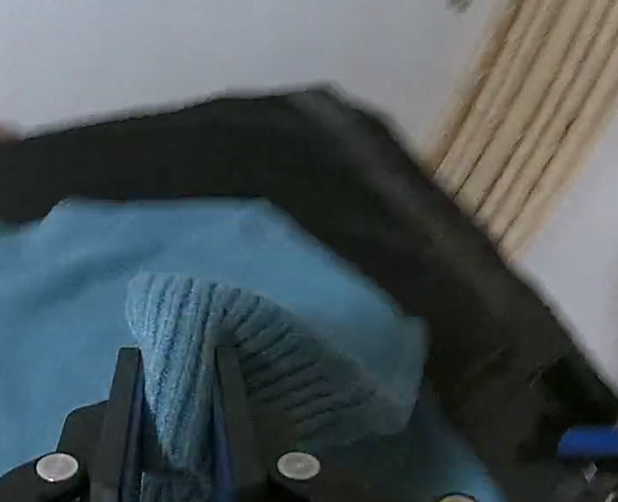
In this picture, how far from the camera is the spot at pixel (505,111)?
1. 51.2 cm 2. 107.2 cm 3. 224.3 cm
2. 107.2 cm

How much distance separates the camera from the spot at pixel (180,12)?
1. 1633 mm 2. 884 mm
2. 884 mm

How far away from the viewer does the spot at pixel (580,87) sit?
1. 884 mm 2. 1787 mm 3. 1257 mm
1. 884 mm

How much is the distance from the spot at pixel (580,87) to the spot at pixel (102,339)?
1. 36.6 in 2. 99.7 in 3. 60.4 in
1. 36.6 in

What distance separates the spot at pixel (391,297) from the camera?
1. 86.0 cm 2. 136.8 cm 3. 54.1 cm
3. 54.1 cm

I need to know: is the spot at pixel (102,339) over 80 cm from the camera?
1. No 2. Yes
1. No

